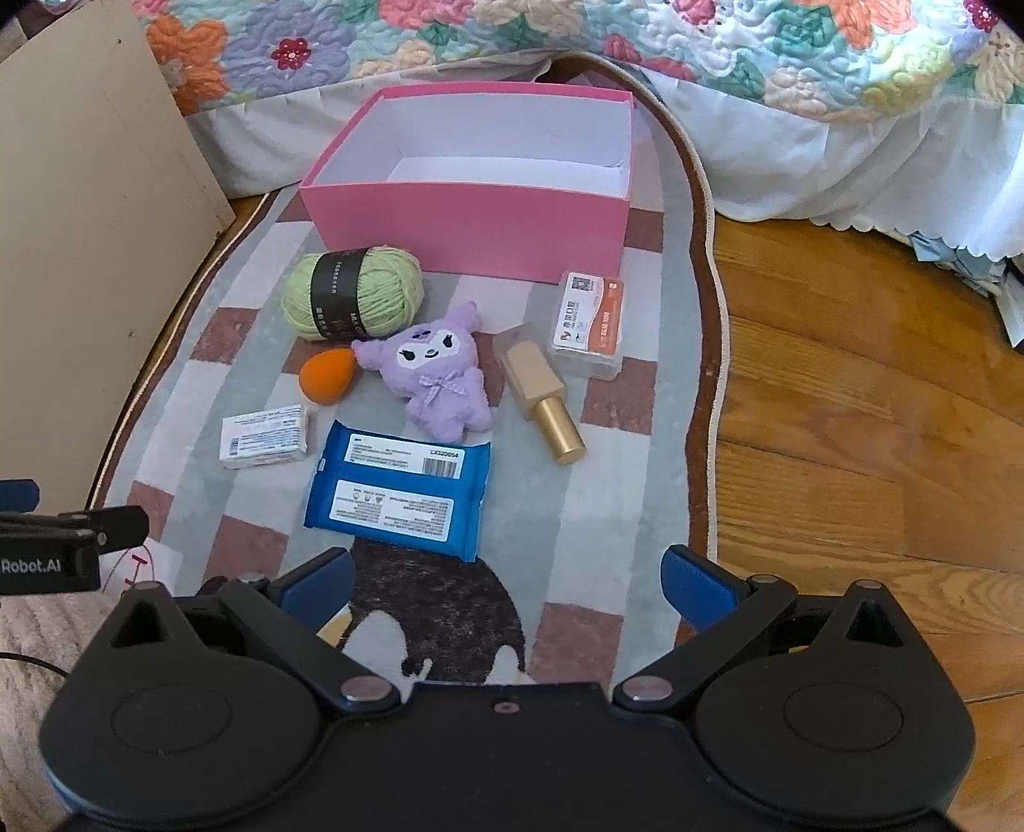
Looking at the blue packet and the orange teardrop sponge, which would measure shorter in length if you took a ruler to it?
The orange teardrop sponge.
which way does the purple plush toy need to move to get to the orange-and-white label? left or right?
Right.
The purple plush toy remains still. In the picture, must the blue packet travel down or up to get to it?
Up.
